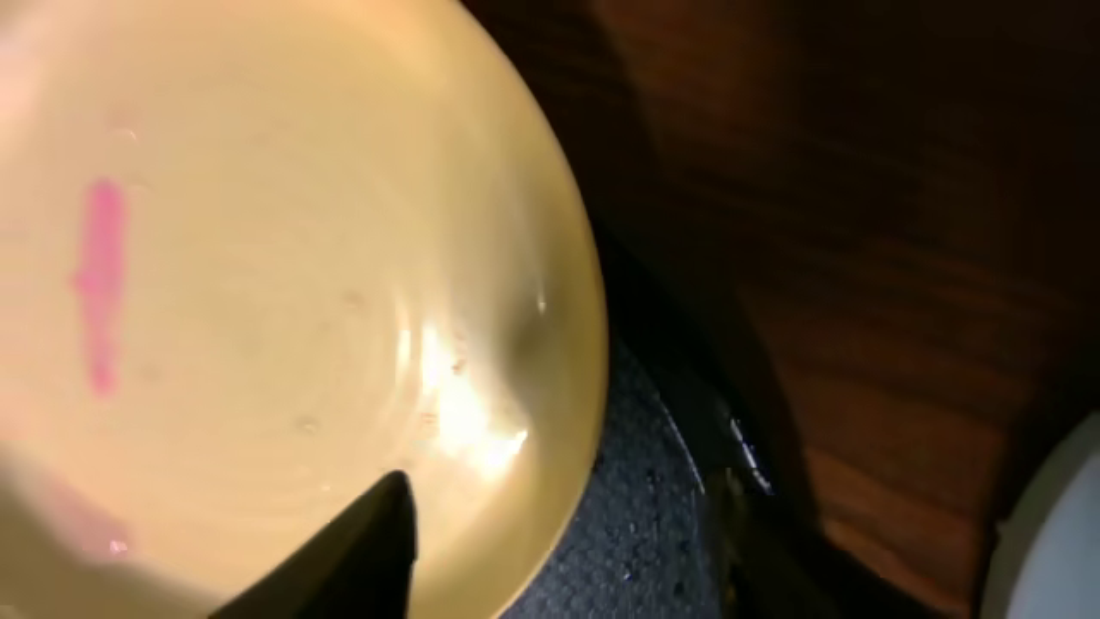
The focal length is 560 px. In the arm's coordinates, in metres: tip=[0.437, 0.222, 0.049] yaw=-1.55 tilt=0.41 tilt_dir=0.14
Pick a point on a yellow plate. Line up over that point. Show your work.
Yellow plate: pixel (303, 294)
Where the gripper would land: (553, 446)
Gap right in the image ~ -0.064 m
Gap up in the image ~ 0.036 m
Image right, in the arm's axes = (cos(yaw), sin(yaw)) = (cos(-1.55), sin(-1.55)) = (0.021, -1.000)
Image up, in the arm's axes = (-sin(yaw), cos(yaw)) = (1.000, 0.021)
Move = gap right * image right + gap up * image up = -0.064 * (0.021, -1.000) + 0.036 * (1.000, 0.021) = (0.035, 0.065) m
New position = tip + move = (0.437, 0.222) + (0.035, 0.065) = (0.472, 0.287) m
Distance to move = sqrt(0.035**2 + 0.065**2) = 0.074 m
Lined up before moving (within 0.02 m)? 0.074 >= 0.02, so no
